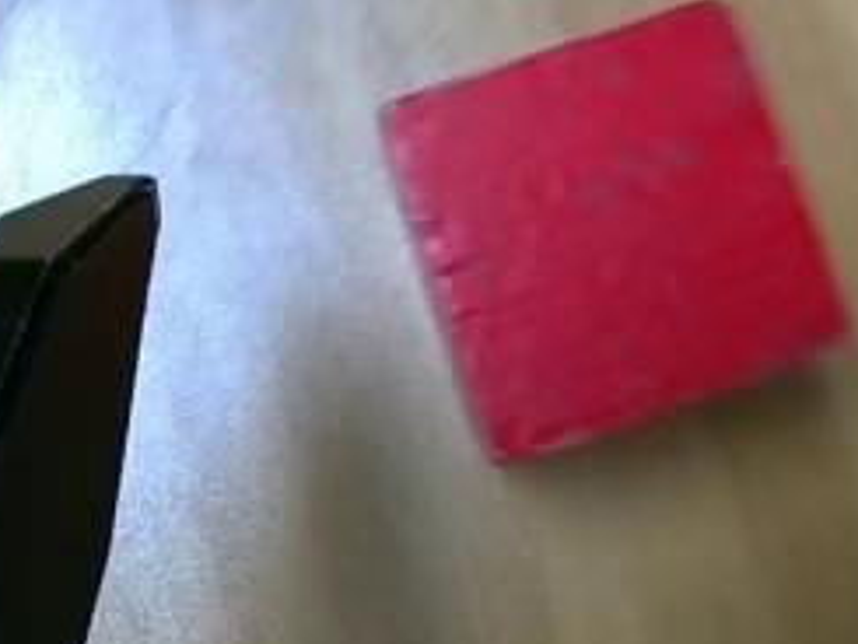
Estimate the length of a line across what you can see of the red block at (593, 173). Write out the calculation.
Real size ≈ 4.0 cm
Endpoints: (550, 50), (673, 404)
Size in pixels = √((673 − 550)² + (404 − 50)²) = 375 px
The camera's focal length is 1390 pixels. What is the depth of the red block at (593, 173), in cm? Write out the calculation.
Depth = focal length × real size ÷ size in pixels = 1390 × 4.0 ÷ 375 = 14.8 cm
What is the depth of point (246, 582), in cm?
16.9
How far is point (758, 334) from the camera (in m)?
0.15
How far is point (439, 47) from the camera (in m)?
0.18
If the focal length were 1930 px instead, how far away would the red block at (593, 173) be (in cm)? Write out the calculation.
Depth = focal length × real size ÷ size in pixels = 1930 × 4.0 ÷ 375 = 20.6 cm
